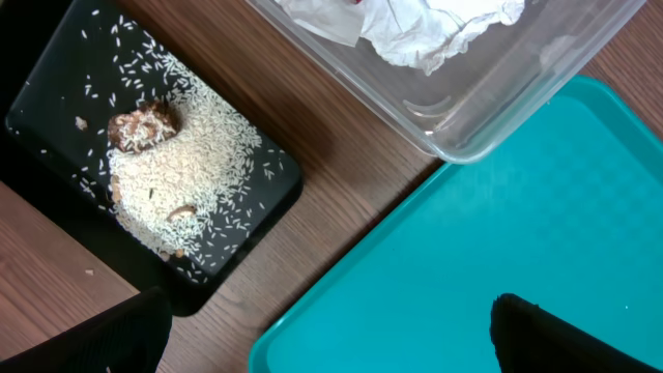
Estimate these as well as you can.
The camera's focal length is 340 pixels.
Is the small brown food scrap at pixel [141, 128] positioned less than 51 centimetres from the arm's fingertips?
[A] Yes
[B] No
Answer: A
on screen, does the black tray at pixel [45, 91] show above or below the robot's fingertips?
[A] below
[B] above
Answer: B
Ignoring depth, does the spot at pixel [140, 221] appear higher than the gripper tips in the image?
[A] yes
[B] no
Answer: A
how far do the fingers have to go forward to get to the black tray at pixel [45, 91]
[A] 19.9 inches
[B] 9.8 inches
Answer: B
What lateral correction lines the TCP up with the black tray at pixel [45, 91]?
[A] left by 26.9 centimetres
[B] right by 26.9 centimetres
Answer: A
